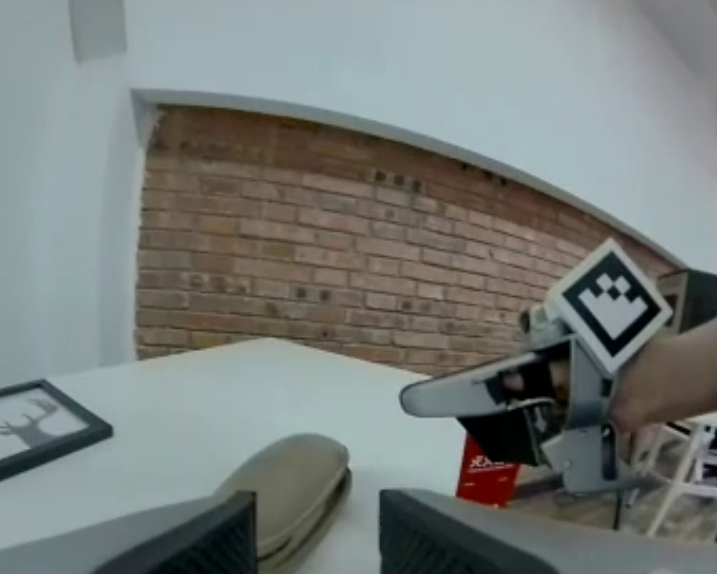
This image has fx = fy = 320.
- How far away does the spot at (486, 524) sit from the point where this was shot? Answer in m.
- 0.072 m.
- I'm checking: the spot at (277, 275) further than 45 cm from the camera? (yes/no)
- yes
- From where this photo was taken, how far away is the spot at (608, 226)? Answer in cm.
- 146.4 cm from the camera.
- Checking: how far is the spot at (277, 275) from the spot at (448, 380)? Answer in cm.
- Looks like 81.6 cm.
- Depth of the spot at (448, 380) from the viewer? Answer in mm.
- 205 mm or so.
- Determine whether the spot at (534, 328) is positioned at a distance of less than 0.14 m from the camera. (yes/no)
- no
